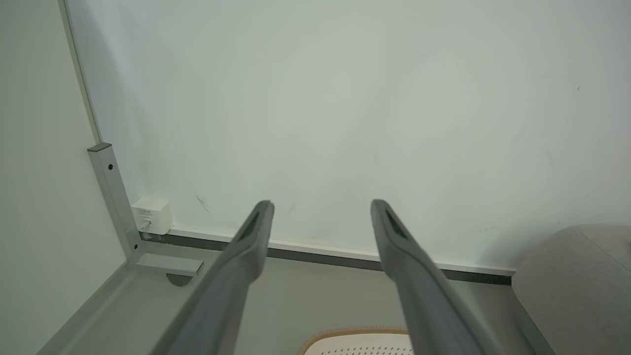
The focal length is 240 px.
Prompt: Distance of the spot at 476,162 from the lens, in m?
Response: 0.592

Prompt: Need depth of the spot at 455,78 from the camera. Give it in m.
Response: 0.507

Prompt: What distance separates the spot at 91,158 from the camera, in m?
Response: 0.466

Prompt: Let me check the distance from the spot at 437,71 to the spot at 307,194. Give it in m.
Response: 0.417

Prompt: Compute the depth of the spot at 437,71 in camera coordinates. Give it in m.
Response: 0.504

